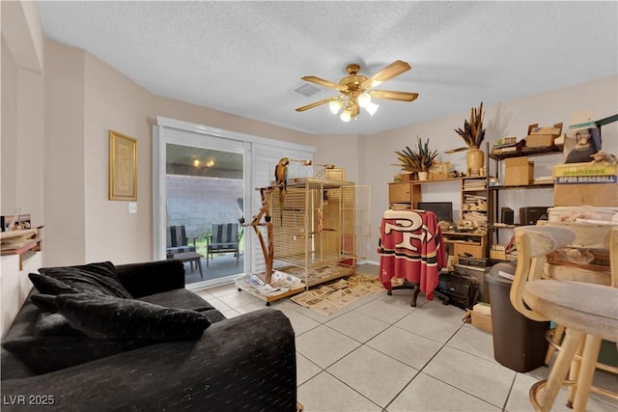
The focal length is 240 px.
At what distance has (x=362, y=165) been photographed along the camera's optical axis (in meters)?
4.96

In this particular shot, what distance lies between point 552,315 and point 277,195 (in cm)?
323

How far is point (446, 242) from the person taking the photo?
138 inches

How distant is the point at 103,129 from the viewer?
8.20ft

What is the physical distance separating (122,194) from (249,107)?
6.54ft

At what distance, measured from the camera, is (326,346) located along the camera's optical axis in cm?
203

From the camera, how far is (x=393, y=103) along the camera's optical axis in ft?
11.3

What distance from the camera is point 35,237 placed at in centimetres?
134

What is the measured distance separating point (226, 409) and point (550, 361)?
233 cm

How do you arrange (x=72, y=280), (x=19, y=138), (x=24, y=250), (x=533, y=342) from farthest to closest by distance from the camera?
(x=19, y=138) > (x=533, y=342) > (x=72, y=280) > (x=24, y=250)

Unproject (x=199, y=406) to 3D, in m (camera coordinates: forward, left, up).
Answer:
(0.74, 0.33, -0.61)

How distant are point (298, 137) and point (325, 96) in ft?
5.18

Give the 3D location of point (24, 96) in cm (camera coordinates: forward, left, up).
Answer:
(205, 239, 93)

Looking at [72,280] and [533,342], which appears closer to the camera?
[72,280]

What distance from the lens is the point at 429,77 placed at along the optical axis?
2738 millimetres

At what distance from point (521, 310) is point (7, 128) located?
369cm

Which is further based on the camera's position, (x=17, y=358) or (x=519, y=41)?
(x=519, y=41)

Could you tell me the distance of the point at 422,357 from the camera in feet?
6.14

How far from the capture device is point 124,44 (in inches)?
86.0

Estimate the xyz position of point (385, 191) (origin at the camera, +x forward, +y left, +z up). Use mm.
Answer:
(4703, -1482, 280)

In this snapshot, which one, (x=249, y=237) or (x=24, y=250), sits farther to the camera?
(x=249, y=237)

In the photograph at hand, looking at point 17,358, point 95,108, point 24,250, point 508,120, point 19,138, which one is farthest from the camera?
point 508,120

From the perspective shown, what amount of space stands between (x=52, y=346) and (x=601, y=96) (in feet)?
15.8
